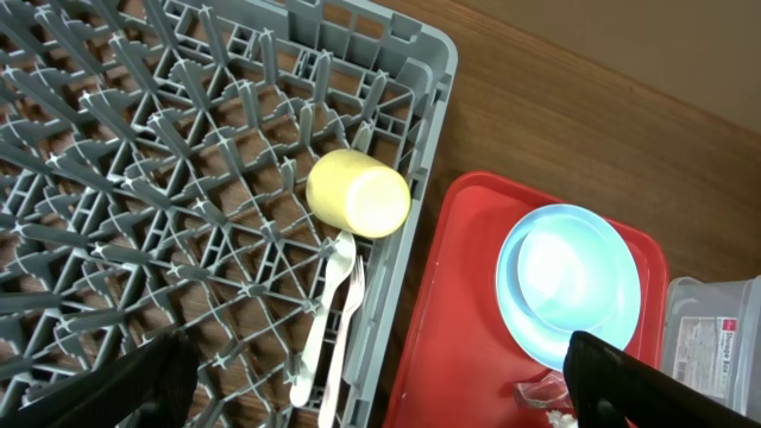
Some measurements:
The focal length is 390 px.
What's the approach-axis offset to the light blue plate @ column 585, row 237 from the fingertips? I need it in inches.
Looking down the gripper's axis, the fingertips are behind the light blue plate @ column 585, row 237 by 12.4in.
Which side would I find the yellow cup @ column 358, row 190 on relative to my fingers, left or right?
Relative to the gripper, the yellow cup @ column 358, row 190 is on the left.
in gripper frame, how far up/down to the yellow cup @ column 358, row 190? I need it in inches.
The TCP, moving up or down in gripper coordinates to center on the yellow cup @ column 358, row 190, needs to go 1.5in down.
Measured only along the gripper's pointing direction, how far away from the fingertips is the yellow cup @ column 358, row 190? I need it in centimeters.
The forward distance from the fingertips along the gripper's axis to the yellow cup @ column 358, row 190 is 19.6cm.
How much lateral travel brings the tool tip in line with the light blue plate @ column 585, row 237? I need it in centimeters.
Lining my fingers up with the light blue plate @ column 585, row 237 takes a sideways move of 23.4cm to the right.
